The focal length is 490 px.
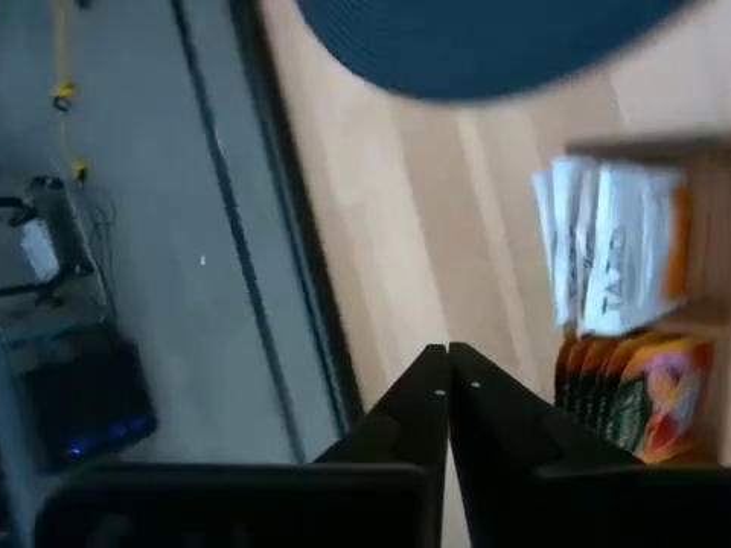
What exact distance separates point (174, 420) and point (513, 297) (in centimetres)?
276.8

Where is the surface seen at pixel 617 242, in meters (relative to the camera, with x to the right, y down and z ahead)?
(0.098, -0.012, 0.185)

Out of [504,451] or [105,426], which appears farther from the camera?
[105,426]

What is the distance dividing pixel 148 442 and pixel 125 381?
1.294 ft

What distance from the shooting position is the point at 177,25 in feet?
6.907

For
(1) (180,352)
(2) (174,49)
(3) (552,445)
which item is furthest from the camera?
(1) (180,352)

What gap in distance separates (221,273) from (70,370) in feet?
4.688

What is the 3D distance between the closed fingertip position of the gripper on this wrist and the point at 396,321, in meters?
0.258

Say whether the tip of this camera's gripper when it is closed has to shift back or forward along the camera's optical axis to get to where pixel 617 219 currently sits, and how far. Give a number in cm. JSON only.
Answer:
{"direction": "forward", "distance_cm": 7.4}

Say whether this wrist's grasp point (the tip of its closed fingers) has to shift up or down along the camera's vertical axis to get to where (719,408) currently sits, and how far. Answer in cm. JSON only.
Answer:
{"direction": "down", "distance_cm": 4.7}

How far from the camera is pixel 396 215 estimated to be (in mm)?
351

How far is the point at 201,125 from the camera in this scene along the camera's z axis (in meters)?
2.112

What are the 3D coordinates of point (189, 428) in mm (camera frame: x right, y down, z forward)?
(-908, 804, 2625)

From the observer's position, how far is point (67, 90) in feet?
9.430

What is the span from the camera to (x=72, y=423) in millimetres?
2890

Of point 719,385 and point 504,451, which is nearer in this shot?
point 504,451

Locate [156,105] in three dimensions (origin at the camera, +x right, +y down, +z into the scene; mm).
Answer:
(-943, -762, 2313)

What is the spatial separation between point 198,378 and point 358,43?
2.368 m

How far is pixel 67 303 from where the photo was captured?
330.4 centimetres

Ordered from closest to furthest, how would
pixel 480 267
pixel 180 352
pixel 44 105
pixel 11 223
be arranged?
pixel 480 267 → pixel 180 352 → pixel 44 105 → pixel 11 223

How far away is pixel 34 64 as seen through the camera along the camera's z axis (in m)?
3.118

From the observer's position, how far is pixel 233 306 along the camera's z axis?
2.165 m

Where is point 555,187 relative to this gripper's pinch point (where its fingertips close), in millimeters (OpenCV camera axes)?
(56, -54, 82)

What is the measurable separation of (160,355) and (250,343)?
2.729 ft

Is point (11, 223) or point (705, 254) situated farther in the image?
point (11, 223)

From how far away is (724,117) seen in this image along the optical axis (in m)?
0.217

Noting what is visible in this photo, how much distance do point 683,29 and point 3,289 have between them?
382.1 cm
